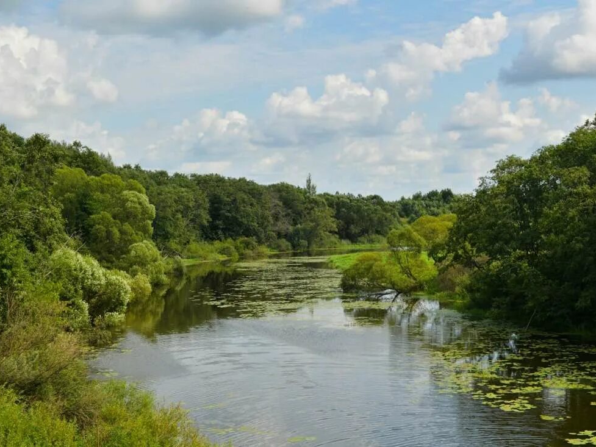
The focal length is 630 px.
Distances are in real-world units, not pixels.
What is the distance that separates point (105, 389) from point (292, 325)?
1820cm

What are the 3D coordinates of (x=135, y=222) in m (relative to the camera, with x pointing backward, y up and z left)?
(-55.48, 0.05, 14.21)

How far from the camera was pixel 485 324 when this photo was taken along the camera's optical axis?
106 ft

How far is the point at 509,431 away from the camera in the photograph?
15.9 meters

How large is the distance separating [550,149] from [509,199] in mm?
3455

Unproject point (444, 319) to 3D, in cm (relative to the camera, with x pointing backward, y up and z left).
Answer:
(-3408, -519, -794)

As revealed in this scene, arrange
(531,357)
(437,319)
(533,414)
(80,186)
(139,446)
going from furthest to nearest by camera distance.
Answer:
(80,186)
(437,319)
(531,357)
(533,414)
(139,446)

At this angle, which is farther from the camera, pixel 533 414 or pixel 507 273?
pixel 507 273

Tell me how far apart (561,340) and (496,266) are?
5.18 metres

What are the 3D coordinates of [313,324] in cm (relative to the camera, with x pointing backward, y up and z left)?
(-3299, -529, -83)

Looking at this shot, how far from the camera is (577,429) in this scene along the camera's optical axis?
15.9m

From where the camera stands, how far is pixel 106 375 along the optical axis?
21962 mm

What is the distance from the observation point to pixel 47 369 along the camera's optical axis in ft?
46.0

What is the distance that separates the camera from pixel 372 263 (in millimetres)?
46578

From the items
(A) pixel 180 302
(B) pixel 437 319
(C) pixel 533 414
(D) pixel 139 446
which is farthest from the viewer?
(A) pixel 180 302

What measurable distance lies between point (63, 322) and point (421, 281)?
97.1 feet

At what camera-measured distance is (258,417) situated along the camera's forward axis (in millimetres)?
17622

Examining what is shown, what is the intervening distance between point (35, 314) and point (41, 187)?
14036 millimetres

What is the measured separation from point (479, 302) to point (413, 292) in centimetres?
907

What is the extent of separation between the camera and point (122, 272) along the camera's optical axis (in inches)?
1638

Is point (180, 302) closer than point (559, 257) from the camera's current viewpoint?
No

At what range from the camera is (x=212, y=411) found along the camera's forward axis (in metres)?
18.2
